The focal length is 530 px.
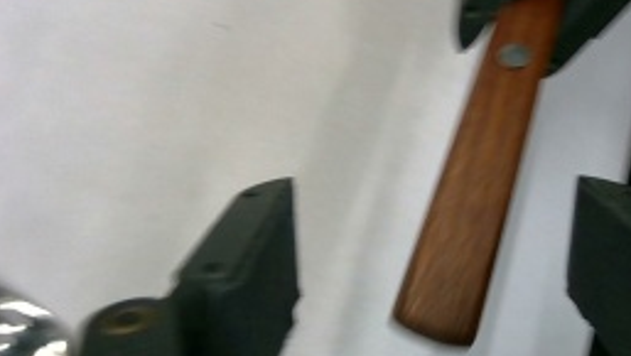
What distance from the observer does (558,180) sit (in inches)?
6.70

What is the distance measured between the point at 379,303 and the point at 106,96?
4.29 inches

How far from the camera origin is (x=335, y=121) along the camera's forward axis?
17.7cm

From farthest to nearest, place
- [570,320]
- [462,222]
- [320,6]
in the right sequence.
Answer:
[320,6] → [570,320] → [462,222]

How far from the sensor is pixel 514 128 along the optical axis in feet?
0.345

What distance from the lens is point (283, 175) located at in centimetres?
17.4

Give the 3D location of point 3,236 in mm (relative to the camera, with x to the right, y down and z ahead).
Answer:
(-93, 18, 175)

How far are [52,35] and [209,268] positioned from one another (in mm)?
144

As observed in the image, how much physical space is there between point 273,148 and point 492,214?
3.57 inches

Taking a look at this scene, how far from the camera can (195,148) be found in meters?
0.177

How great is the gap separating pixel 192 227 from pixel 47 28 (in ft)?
0.265

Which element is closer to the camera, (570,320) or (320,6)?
(570,320)

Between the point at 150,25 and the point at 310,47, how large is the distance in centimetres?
5.3

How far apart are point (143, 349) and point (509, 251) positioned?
0.132 meters

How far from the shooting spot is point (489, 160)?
0.104 m

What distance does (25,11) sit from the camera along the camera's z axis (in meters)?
0.187

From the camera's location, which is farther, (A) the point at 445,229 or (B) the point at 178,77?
(B) the point at 178,77

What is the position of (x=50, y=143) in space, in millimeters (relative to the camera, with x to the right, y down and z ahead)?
(-82, -11, 179)

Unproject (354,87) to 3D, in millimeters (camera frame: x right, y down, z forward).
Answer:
(14, -30, 179)

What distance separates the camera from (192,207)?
17.4cm

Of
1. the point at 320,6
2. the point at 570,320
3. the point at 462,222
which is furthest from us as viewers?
the point at 320,6

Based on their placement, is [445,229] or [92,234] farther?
[92,234]

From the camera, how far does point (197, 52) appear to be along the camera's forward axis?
183 millimetres
